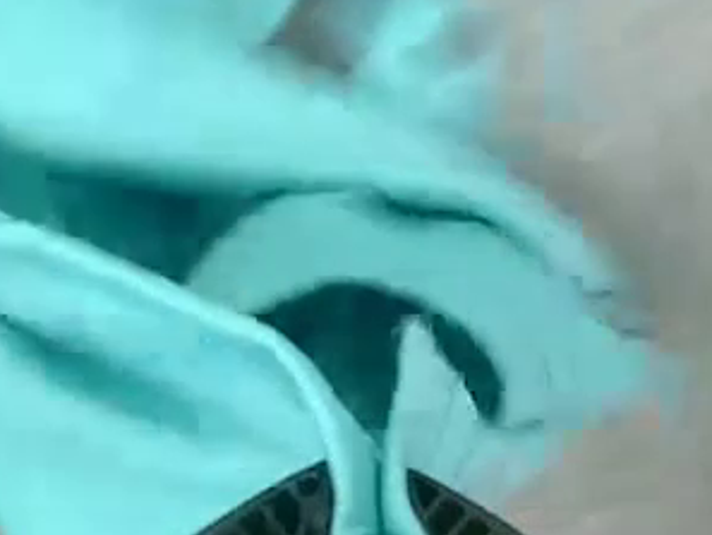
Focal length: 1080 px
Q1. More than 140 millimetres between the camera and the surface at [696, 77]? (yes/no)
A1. yes

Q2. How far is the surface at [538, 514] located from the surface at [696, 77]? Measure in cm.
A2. 11.4 centimetres

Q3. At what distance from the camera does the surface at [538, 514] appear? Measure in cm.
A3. 26.7 centimetres

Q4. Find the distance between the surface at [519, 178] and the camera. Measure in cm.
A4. 25.3 centimetres

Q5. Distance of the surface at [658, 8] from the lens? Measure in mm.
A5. 248 millimetres

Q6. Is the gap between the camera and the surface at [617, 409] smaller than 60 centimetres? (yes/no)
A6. yes

